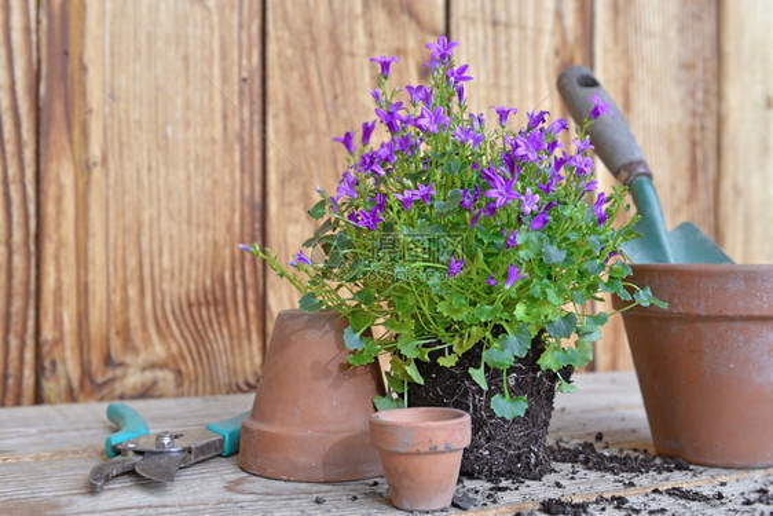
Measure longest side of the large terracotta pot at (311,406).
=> About 11.9 cm.
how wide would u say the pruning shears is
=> About 5.3 cm.
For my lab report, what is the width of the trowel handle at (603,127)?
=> About 3.2 cm.
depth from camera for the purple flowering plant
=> About 79.9 cm.
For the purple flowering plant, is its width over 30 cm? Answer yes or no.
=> No.
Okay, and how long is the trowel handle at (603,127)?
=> About 11.3 cm.
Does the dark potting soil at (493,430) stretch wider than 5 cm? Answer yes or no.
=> Yes.
